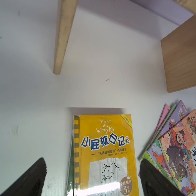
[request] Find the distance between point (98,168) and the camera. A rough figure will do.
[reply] 21 centimetres
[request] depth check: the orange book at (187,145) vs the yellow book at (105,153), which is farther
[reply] The orange book
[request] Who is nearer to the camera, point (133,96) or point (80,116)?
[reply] Point (80,116)
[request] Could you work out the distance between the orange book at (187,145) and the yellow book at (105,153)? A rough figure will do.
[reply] 32 centimetres
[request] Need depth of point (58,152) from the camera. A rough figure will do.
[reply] 22 centimetres
